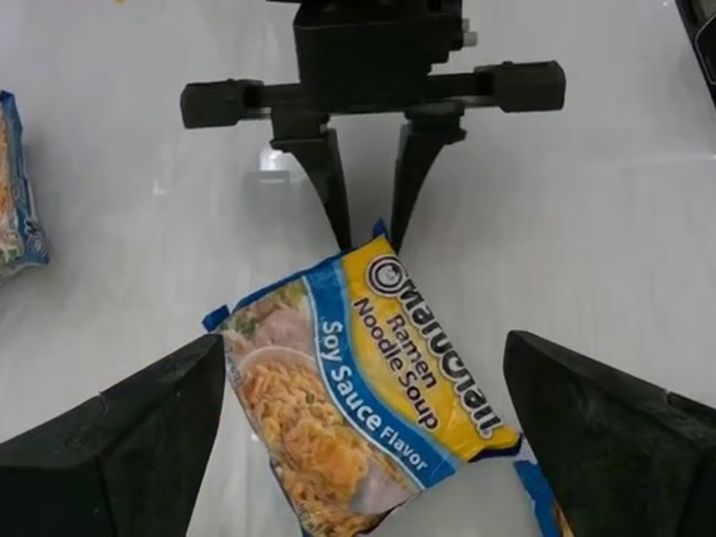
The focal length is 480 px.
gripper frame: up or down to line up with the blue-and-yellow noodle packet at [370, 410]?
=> In the tool frame, pointing straight at the blue-and-yellow noodle packet at [370, 410] requires the gripper to move down.
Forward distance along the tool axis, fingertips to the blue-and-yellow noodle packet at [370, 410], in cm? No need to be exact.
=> The blue-and-yellow noodle packet at [370, 410] is 9 cm ahead.
